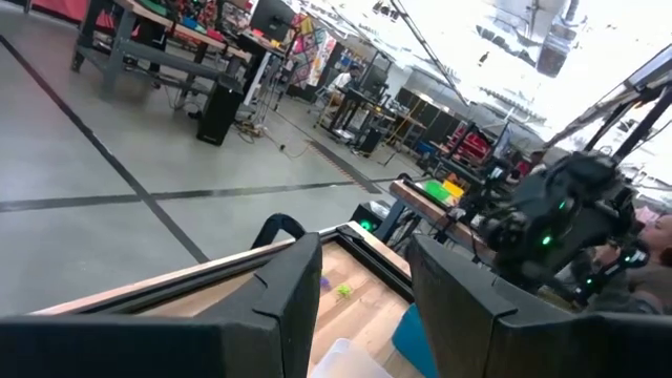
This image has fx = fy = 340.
### Between the spot at (108, 111) and the spot at (51, 297), how far is it? [meters] Answer in a sentence.
A string stretched from the spot at (51, 297) to the spot at (108, 111) would measure 2.1 m.

### Between the spot at (421, 75) and the spot at (99, 45), how far is it? [meters] Answer in a sentence.
A string stretched from the spot at (99, 45) to the spot at (421, 75) would measure 4.1 m.

### Between the spot at (151, 182) and the spot at (92, 225), how far is it? [meters] Answer in a sentence.
A string stretched from the spot at (92, 225) to the spot at (151, 182) would measure 0.6 m.

### Assess if the spot at (108, 111) is at a larger distance from the camera than the spot at (51, 297). Yes or no?
Yes.

### Give the depth of the spot at (421, 75) relative to the camera. [meters] Answer in a sentence.
The picture puts the spot at (421, 75) at a depth of 5.2 m.

### Find the depth of the spot at (99, 45). [meters] Answer in a sentence.
Relative to the camera, the spot at (99, 45) sits at a depth of 3.2 m.

### what is distance of the spot at (308, 205) to the camera
[meters] Answer in a sentence.
The camera sees the spot at (308, 205) at a depth of 3.2 m.

